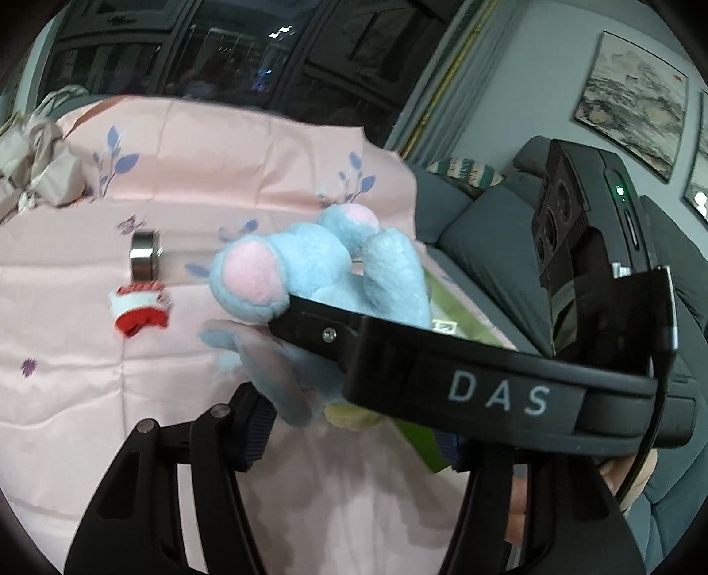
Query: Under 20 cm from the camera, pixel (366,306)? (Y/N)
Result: Y
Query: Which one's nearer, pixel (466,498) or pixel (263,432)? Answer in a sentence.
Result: In the comparison between pixel (466,498) and pixel (263,432), the closer to the camera is pixel (466,498).
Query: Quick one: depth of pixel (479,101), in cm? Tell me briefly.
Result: The depth of pixel (479,101) is 118.5 cm.
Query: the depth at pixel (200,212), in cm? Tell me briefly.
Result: The scene depth at pixel (200,212) is 44.4 cm.
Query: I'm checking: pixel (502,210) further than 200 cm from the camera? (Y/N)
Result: N
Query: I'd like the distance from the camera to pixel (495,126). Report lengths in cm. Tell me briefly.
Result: The camera is separated from pixel (495,126) by 115.2 cm.
